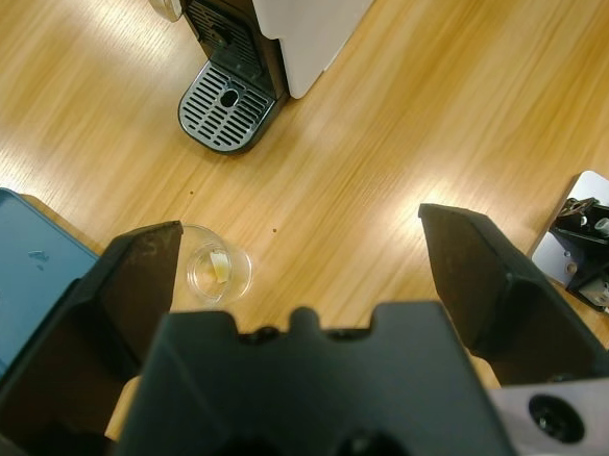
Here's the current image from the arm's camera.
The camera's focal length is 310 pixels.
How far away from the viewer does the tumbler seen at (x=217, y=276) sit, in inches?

12.3

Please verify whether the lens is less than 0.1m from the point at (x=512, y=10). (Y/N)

N

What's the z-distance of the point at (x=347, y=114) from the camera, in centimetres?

32.7

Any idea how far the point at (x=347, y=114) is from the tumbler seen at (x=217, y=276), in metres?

0.215

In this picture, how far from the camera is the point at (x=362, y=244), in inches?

12.1

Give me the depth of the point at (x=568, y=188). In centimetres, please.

30.1

